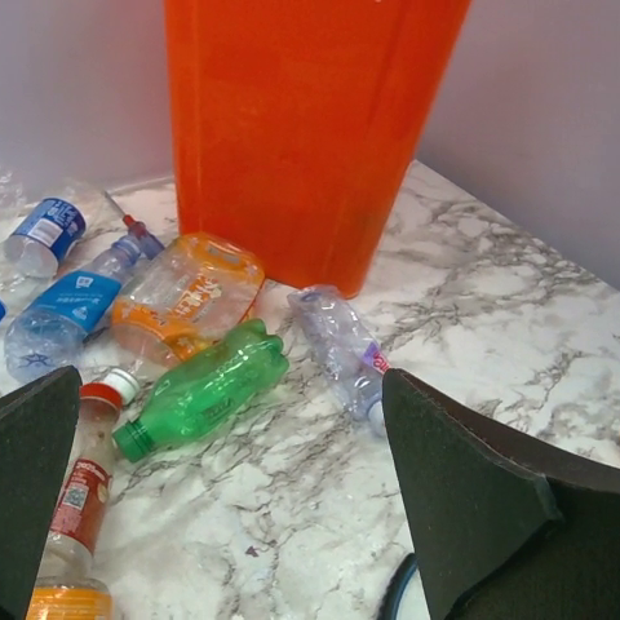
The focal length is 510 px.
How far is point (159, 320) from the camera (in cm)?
45.3
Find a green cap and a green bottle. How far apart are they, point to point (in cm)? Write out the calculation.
Green cap: pixel (133, 439), depth ≈ 39.7 cm
Green bottle: pixel (193, 399), depth ≈ 40.5 cm
Difference in the image plane ≈ 5.5 cm
Depth difference = 40.5 - 39.7 = 0.8 cm
Straight-line distance = √(difference in the image plane² + depth difference²) = √(5.5² + 0.8²) = 5.6 cm
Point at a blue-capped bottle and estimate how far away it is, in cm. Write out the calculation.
Position in the image: (21, 265)
Edge pixels: (13, 234), (53, 274)
Size in the image = √((53 - 13)² + (274 - 234)²) = 57 px
Actual size ≈ 5.6 cm
Depth = focal length × actual size / size in the image = 510 × 5.6 / 57 = 50.1 cm
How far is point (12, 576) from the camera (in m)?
0.11
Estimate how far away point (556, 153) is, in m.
0.70
